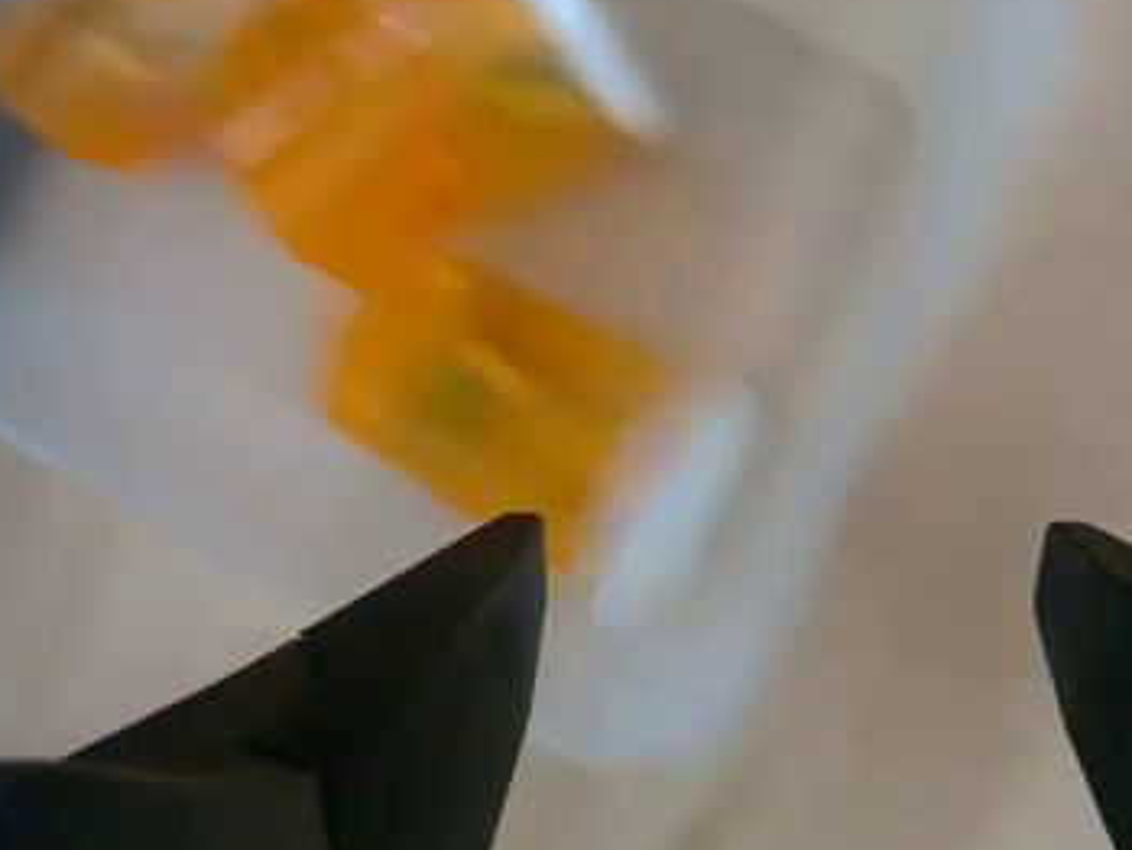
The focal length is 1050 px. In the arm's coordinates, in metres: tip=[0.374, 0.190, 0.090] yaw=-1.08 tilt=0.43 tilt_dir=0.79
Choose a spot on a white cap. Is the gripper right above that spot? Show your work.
White cap: pixel (679, 472)
Where the gripper would land: (820, 520)
Gap right in the image ≈ -0.026 m
Gap up in the image ≈ 0.009 m
Image right, in the arm's axes = (cos(yaw), sin(yaw)) = (cos(-1.08), sin(-1.08)) = (0.471, -0.882)
Image up, in the arm's axes = (-sin(yaw), cos(yaw)) = (0.882, 0.471)
Move = gap right × image right + gap up × image up = -0.026 × (0.471, -0.882) + 0.009 × (0.882, 0.471) = (-0.004, 0.027) m
Target = tip + move = (0.374, 0.190) + (-0.004, 0.027) = (0.370, 0.217) m
Distance to move = √((-0.004)² + 0.027²) = 0.027 m
Lined up (within 0.02 m)? 0.027 ≥ 0.02, so no
